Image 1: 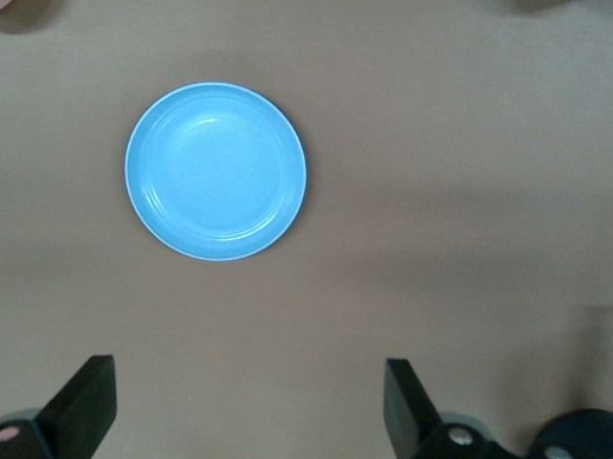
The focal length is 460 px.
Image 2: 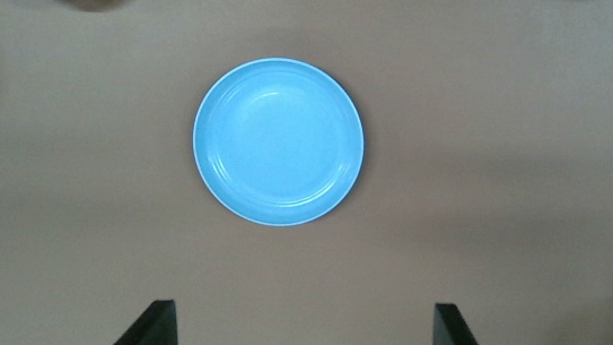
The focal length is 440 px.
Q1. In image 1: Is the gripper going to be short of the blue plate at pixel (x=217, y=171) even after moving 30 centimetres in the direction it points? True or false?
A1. true

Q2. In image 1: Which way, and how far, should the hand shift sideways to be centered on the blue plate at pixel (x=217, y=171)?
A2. left by 6.2 centimetres

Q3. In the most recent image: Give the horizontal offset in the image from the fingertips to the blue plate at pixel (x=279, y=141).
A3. left by 5.6 centimetres

